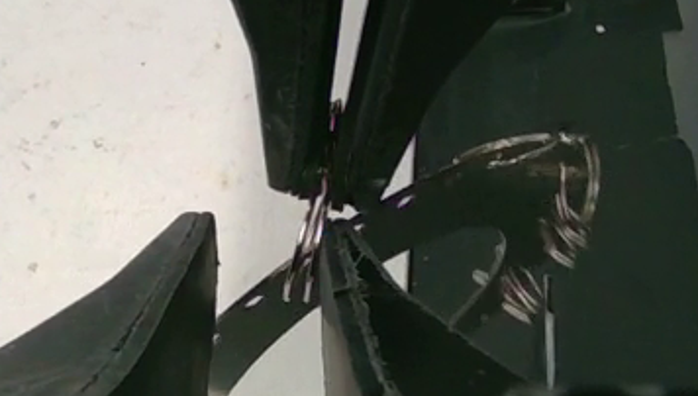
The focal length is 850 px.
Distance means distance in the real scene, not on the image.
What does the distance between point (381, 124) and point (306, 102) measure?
0.012 meters

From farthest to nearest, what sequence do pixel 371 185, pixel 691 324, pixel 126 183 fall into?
pixel 126 183
pixel 691 324
pixel 371 185

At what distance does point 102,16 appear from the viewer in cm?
51.8

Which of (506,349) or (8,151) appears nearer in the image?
(506,349)

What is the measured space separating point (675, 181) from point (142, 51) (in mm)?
301

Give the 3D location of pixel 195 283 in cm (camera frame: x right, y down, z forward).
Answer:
(-2.1, 1.2, 11.6)

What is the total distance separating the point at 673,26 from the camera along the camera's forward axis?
452 millimetres

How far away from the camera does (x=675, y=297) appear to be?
0.381m

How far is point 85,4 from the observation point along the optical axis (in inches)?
20.69

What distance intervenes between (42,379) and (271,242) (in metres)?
0.346

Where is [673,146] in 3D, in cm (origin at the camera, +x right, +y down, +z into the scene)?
(15.5, -2.6, 41.6)

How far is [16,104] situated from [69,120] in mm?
40

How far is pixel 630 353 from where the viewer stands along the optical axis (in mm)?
372

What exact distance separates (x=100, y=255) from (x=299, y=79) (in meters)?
0.337

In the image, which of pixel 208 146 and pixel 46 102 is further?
pixel 46 102

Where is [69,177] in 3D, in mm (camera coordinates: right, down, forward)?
(-155, -11, 460)

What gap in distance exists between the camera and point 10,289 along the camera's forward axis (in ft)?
1.412

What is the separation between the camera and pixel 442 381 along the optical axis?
80 millimetres

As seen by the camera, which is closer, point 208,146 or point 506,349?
point 506,349

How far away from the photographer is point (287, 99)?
0.126 meters

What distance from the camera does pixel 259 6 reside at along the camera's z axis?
0.110 meters

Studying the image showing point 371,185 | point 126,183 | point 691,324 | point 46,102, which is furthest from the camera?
point 46,102
